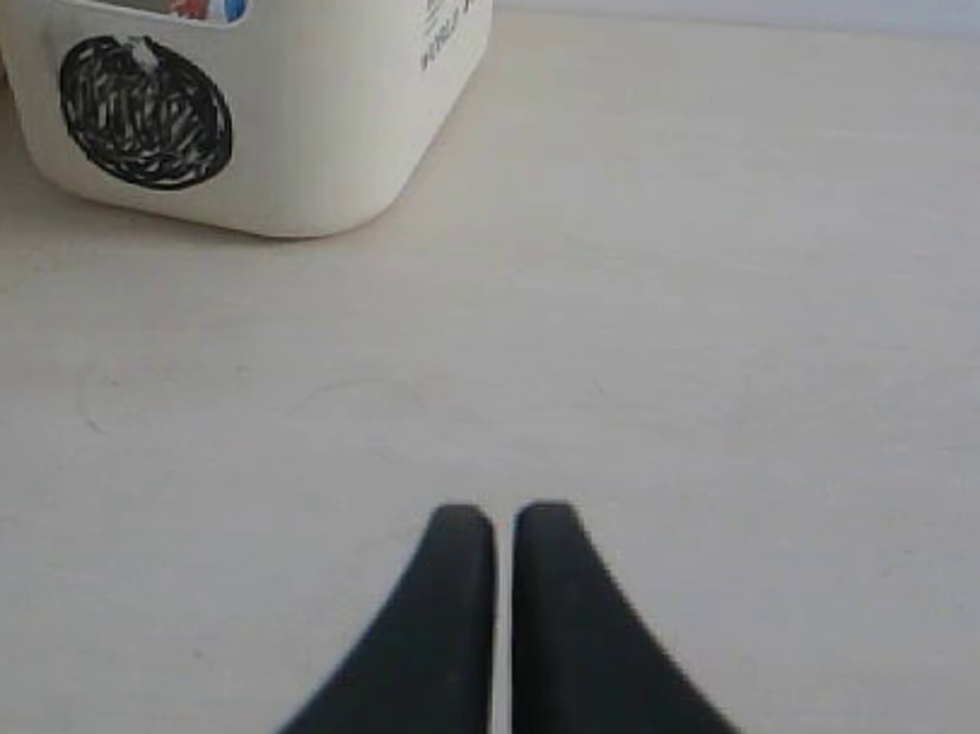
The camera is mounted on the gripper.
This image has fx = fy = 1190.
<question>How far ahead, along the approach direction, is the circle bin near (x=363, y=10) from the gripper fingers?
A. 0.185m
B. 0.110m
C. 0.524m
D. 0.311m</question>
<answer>D.</answer>
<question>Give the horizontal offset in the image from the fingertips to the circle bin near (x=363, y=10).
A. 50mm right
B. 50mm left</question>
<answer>B.</answer>
